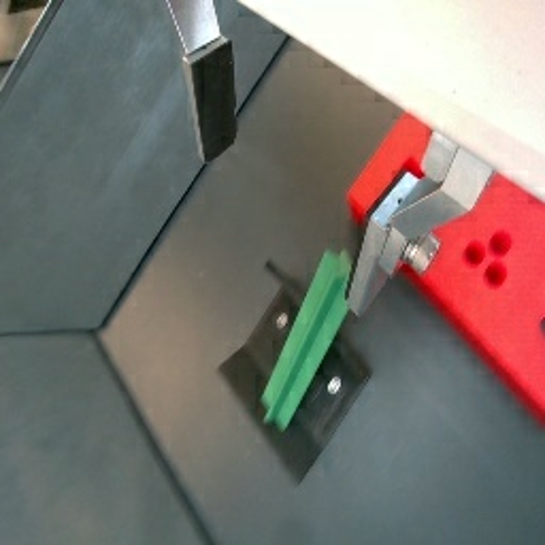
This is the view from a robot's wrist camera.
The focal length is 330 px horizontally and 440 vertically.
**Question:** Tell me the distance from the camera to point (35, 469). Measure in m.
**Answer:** about 0.360 meters

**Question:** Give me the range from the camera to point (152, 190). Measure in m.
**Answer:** about 0.431 meters

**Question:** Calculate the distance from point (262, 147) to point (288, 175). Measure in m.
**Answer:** about 0.047 meters

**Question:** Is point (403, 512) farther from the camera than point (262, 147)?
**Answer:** no

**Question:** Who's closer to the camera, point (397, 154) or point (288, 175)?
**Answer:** point (397, 154)

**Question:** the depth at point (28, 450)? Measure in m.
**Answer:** about 0.368 meters

